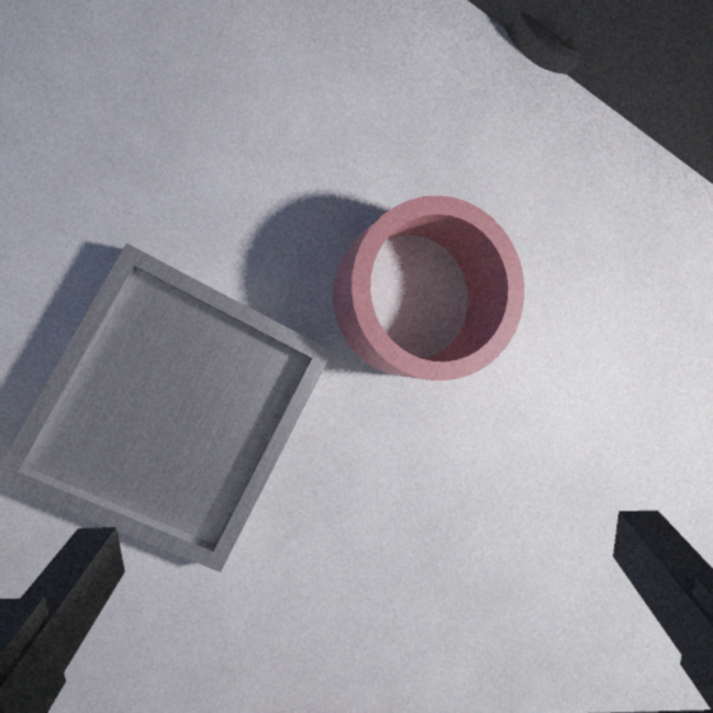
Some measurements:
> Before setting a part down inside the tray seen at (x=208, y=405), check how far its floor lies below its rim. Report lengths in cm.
1.1cm
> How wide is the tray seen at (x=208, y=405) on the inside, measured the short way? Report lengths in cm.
10.1cm
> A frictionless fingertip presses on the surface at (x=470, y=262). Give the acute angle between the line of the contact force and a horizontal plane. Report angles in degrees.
0 degrees
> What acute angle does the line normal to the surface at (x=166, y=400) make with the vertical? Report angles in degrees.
0 degrees
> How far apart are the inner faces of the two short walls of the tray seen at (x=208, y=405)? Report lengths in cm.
11.3cm
